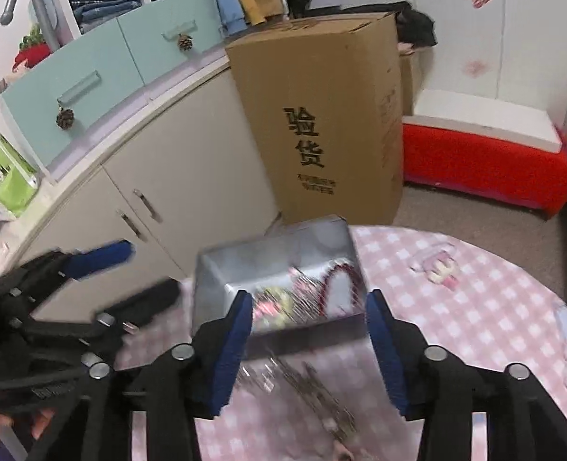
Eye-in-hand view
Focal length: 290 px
What depth does the camera see the surface at (171, 200) at?
[a] 19.9 inches
[b] 31.9 inches
[b] 31.9 inches
For this image, is the camera closer to the surface at (398, 114) or not, when compared with the surface at (410, 442)?
[a] Yes
[b] No
[b] No
distance camera the surface at (178, 270)
[a] 35.2 inches
[b] 72.4 inches
[a] 35.2 inches
Check whether the surface at (129, 283) lies at a greater depth than the surface at (395, 395).
[a] Yes
[b] No
[a] Yes
In this picture, how far from the camera is the surface at (176, 175)?
[a] 67.6 inches
[b] 31.6 inches
[b] 31.6 inches
Next, the distance between the surface at (129, 283) and the surface at (176, 175).
[a] 13.3 inches
[b] 140.9 inches
[c] 64.2 inches
[d] 29.3 inches
[a] 13.3 inches
